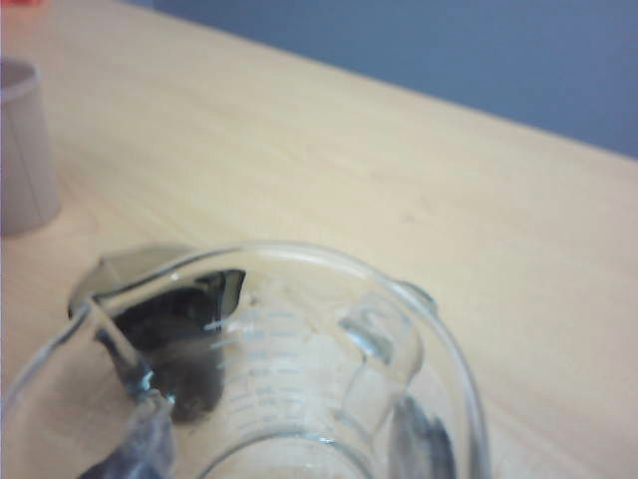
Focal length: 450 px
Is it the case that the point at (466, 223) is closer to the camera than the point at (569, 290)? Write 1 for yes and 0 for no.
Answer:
0
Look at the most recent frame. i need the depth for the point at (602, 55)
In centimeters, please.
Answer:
42.3 cm
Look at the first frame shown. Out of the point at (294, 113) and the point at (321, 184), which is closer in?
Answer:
The point at (321, 184)
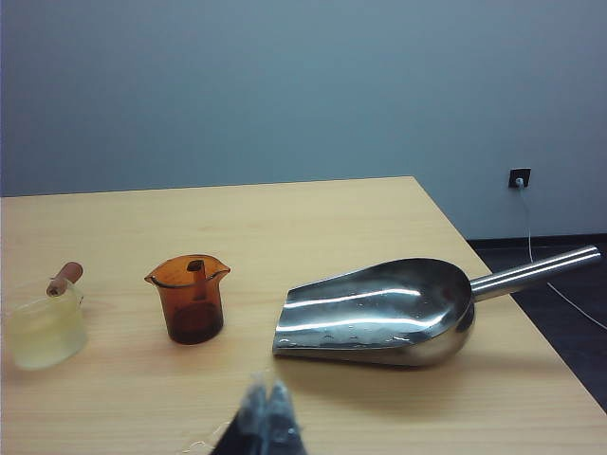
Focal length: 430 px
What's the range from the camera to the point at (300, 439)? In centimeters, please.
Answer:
28.8 cm
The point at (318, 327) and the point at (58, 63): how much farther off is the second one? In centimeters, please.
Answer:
124.7 cm
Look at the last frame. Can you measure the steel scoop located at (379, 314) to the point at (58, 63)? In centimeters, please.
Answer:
173.9 cm
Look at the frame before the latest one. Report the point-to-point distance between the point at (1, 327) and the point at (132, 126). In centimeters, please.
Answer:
23.2 cm
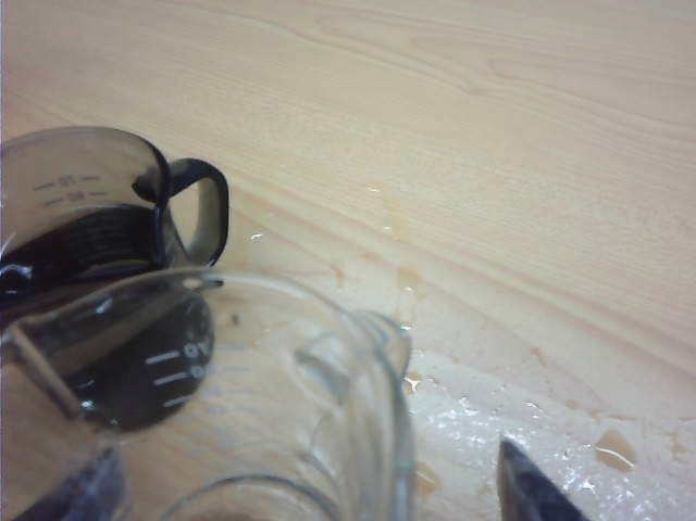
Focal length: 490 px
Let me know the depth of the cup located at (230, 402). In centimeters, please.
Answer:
13.9 cm
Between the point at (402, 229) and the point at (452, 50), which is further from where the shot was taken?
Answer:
The point at (452, 50)
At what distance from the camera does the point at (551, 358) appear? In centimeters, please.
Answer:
14.8 cm
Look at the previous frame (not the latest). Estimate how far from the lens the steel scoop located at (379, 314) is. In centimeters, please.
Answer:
37.9 cm
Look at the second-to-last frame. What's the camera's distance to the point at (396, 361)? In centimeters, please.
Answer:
33.8 cm
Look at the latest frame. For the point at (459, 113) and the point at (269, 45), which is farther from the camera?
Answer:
The point at (269, 45)
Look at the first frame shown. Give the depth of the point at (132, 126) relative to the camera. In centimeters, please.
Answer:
41.2 cm
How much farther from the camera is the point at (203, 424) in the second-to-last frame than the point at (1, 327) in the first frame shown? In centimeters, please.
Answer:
7.0 cm
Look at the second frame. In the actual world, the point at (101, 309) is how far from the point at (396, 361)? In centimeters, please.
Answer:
29.9 cm
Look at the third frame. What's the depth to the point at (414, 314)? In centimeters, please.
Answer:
16.0 cm
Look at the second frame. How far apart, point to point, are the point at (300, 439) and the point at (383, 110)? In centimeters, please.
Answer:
167.7 cm
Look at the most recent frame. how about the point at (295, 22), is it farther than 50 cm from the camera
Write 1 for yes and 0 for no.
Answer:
0
